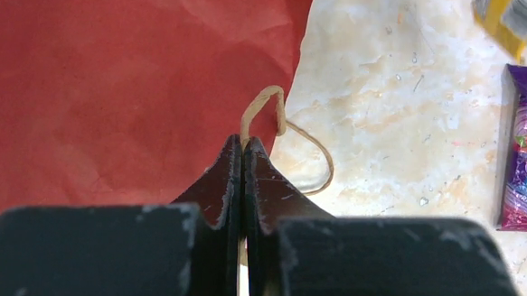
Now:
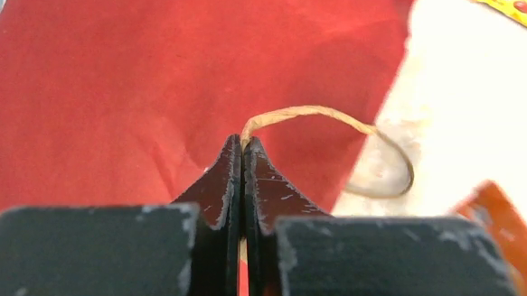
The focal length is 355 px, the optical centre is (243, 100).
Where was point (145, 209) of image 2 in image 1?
on the gripper
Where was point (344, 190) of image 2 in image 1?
hidden
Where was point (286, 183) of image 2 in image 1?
on the gripper
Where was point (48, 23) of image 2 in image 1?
out of view
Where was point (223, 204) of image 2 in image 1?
on the gripper
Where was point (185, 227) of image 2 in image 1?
on the gripper
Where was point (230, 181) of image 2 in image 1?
on the gripper
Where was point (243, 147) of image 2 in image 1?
on the gripper
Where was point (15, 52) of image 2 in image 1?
out of view
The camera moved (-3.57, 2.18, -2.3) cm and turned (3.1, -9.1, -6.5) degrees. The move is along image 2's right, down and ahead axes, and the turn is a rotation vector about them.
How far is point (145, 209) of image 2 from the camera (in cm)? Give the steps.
Match in image 1: it moves with the camera, so can't triangulate
Depth ≈ 3.6 cm
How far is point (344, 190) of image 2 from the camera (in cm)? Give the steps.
Match in image 1: hidden, so can't triangulate
Depth ≈ 34.9 cm
